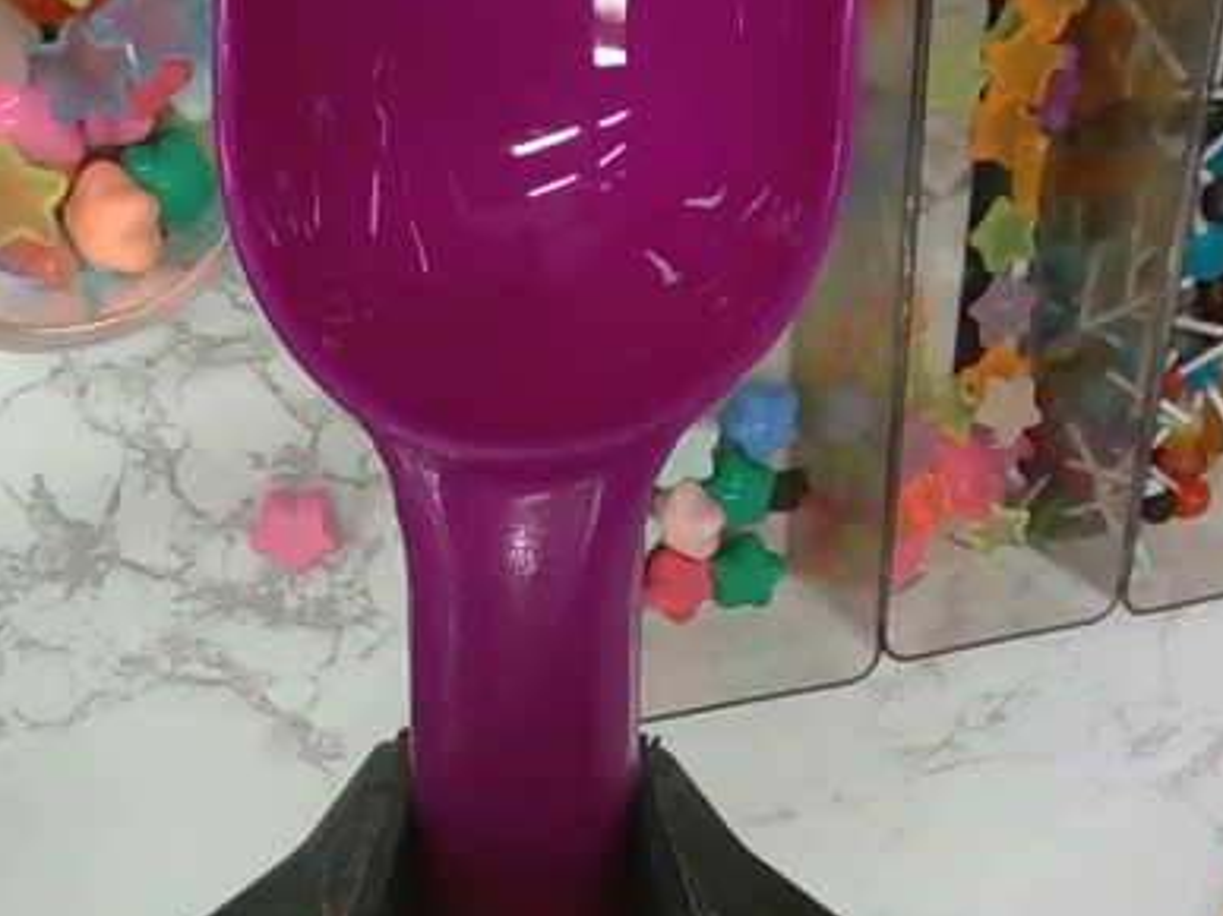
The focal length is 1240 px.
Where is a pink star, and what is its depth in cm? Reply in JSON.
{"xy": [292, 535], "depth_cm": 32.8}
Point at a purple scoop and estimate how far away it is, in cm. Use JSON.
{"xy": [538, 93], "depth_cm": 10.5}
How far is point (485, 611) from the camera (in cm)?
11.6
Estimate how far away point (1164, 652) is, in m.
0.460
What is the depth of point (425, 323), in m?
0.110
